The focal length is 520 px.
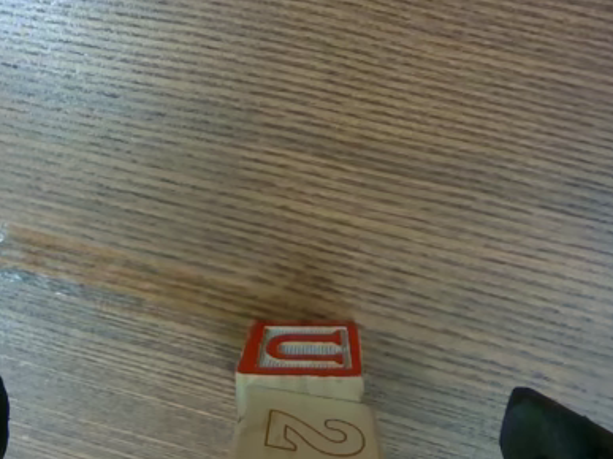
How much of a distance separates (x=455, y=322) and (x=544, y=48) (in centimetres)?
7.3

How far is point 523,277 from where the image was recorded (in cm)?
14.3

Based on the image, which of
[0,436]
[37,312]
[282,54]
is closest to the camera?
[0,436]

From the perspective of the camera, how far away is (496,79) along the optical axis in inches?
5.14

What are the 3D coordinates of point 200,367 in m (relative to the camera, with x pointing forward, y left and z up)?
(0.153, 0.032, -0.042)

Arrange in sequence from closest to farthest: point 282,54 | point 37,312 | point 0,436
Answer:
point 0,436 < point 282,54 < point 37,312

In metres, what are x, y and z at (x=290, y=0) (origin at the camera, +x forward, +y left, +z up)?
(0.127, 0.004, 0.057)

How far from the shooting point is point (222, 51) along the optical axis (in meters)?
0.130

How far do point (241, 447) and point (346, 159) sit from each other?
75 millimetres

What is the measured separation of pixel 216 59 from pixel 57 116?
0.156ft

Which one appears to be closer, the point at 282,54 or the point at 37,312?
the point at 282,54

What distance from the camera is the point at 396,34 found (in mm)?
128

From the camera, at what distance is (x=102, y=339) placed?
153mm

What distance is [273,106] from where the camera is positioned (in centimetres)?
13.4

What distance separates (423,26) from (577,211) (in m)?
0.061

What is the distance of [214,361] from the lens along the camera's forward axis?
0.153 m

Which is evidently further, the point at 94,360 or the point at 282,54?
the point at 94,360

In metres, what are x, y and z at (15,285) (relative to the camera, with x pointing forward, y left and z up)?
(0.149, 0.089, -0.017)

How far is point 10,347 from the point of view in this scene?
0.507ft

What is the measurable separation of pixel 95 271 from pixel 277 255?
0.055 metres

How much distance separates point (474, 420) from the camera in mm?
154

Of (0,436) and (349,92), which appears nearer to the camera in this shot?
(0,436)

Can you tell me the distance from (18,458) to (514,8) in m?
0.200
